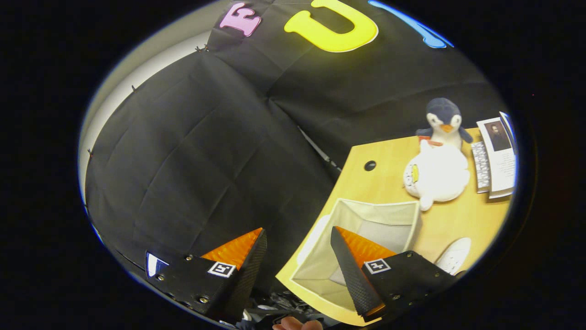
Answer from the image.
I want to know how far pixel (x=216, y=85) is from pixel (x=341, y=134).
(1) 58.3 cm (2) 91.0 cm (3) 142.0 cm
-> 2
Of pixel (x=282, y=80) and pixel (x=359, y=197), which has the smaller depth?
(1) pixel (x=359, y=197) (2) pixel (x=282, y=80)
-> 1
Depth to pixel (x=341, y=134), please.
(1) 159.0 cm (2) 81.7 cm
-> 2
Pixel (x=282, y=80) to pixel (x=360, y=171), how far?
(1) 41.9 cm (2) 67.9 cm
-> 2
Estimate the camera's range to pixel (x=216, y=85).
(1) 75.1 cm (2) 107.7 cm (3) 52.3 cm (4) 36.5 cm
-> 1
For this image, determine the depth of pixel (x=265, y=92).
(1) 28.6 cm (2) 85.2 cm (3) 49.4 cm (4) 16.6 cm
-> 2
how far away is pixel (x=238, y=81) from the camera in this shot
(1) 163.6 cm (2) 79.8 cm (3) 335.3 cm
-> 2
